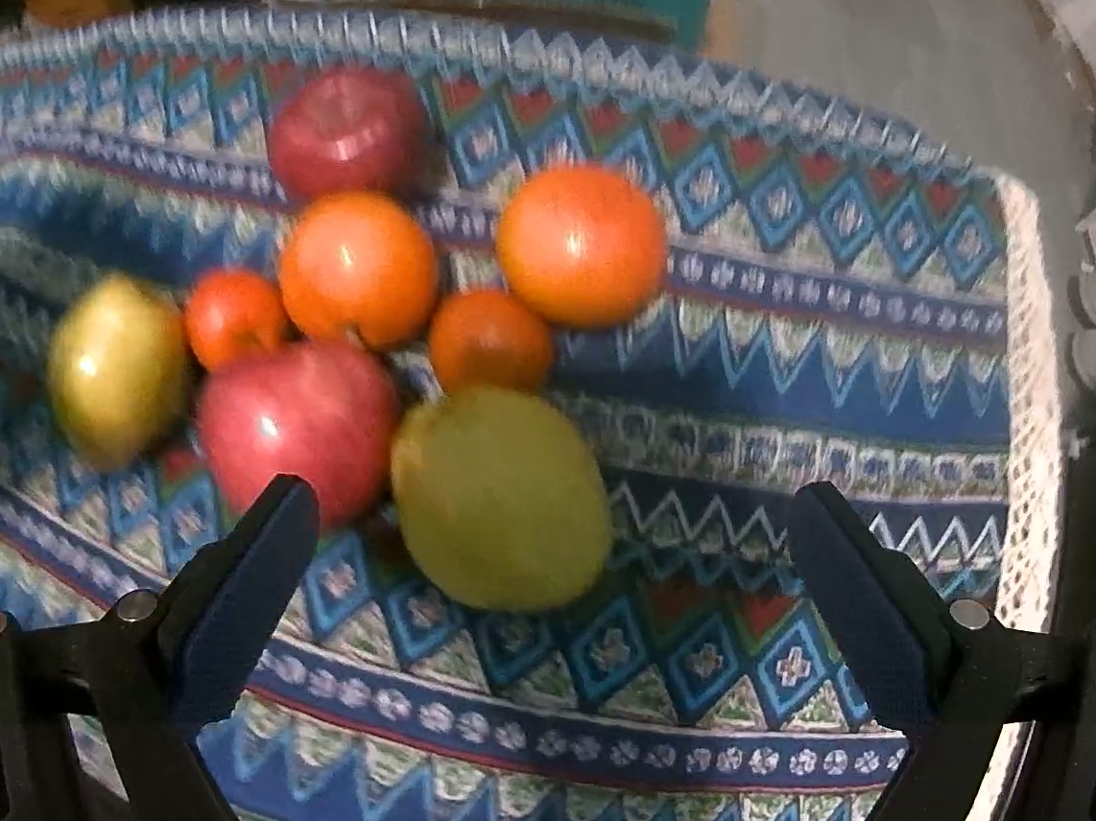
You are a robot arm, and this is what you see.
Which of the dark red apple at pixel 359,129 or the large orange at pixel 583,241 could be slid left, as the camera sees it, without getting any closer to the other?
The dark red apple.
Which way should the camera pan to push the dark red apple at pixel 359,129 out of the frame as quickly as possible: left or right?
Right.
